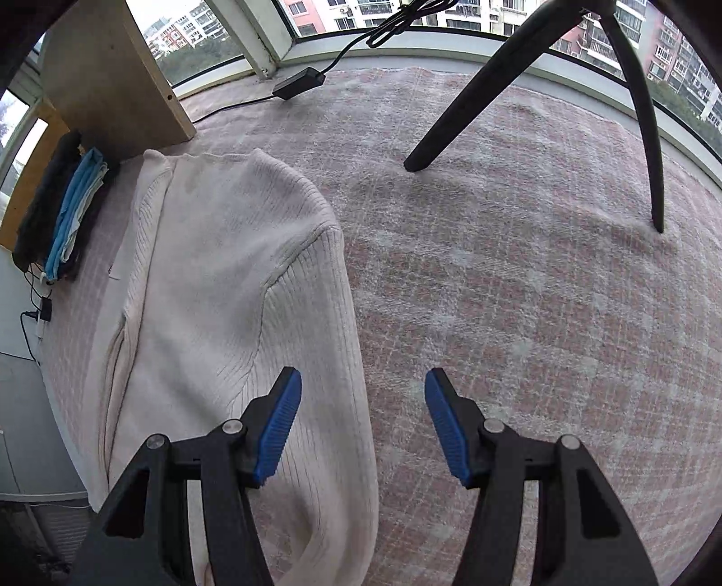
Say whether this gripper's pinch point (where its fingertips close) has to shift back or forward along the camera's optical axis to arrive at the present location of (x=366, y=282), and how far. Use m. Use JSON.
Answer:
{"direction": "forward", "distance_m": 0.036}

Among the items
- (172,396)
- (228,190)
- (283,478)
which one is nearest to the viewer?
(283,478)

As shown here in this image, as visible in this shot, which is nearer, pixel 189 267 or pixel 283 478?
pixel 283 478

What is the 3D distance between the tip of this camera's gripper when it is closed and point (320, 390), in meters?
0.035

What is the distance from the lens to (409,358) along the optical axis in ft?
0.487

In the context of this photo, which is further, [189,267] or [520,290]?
[189,267]

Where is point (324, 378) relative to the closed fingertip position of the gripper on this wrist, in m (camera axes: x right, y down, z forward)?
(-0.022, 0.009, 0.021)

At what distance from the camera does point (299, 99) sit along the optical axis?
235mm

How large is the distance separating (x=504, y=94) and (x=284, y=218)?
0.222 metres

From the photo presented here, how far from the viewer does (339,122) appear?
0.207 meters

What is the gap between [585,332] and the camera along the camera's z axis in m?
0.123

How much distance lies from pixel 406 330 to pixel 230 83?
457 mm

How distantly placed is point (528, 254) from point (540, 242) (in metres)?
0.013

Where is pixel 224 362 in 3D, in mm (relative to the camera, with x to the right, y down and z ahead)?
(-96, 45, 176)

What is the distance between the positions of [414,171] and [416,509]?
8.51 inches

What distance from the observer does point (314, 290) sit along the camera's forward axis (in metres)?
0.163

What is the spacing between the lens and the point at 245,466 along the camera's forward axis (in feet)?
0.202

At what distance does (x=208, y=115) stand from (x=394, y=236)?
349 mm

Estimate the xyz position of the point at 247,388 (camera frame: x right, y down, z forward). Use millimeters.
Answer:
(-75, 59, 164)

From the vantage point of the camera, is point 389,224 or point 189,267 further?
point 189,267

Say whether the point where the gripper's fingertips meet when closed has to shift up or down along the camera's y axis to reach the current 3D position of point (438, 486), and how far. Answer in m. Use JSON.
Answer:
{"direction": "down", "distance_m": 0.069}

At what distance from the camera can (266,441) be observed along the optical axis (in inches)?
2.88

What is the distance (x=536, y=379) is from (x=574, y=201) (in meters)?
0.122

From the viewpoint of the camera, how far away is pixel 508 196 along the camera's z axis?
154 millimetres

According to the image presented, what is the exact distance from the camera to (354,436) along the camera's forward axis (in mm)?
138

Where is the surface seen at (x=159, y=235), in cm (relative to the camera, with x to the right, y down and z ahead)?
(-21.9, -6.8, 23.9)

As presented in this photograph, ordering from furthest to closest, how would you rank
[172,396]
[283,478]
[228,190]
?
1. [228,190]
2. [172,396]
3. [283,478]
